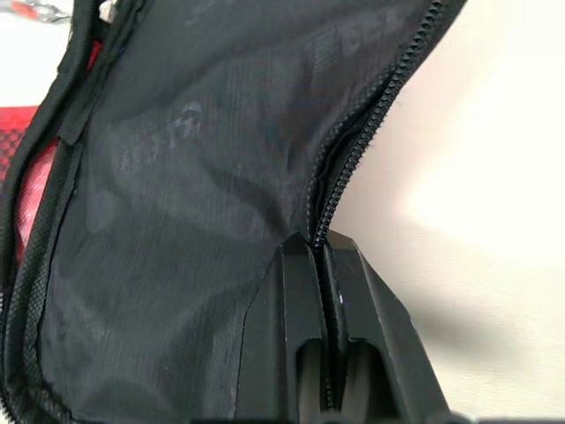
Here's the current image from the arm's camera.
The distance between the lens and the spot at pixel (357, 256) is 76mm.
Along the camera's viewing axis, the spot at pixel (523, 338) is 102mm out.
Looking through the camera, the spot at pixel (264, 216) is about 110mm away.
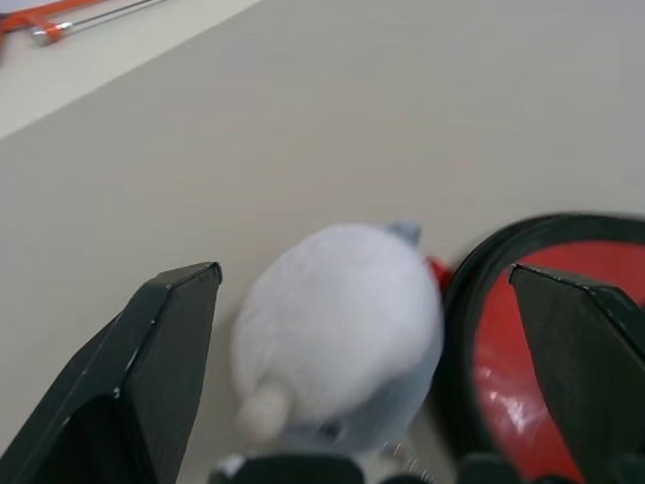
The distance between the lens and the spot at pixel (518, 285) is 102mm.
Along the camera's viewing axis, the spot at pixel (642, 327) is 67mm out.
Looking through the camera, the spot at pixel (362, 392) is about 118mm away.
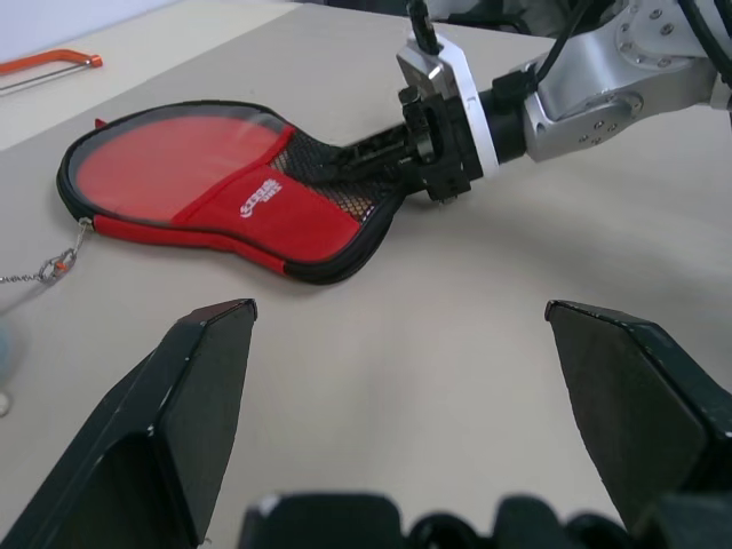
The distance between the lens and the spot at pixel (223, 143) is 363mm.
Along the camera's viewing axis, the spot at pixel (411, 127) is 278mm out.
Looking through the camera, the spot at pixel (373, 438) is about 202mm away.
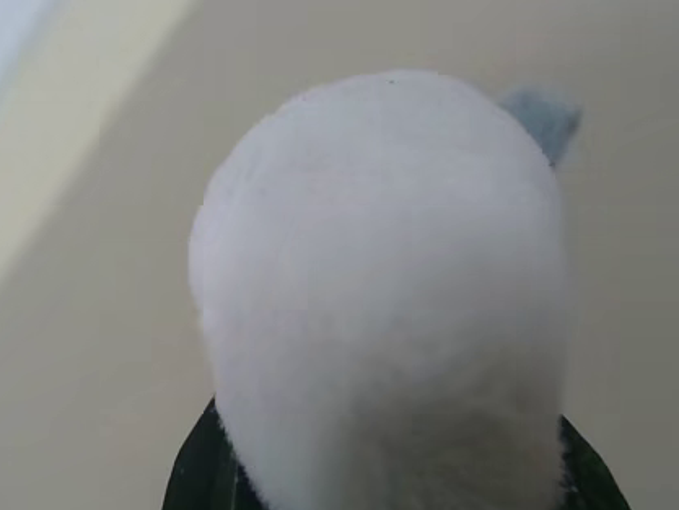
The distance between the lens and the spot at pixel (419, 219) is 60mm.
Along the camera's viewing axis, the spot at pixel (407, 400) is 57mm out.
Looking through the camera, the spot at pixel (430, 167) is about 62mm away.
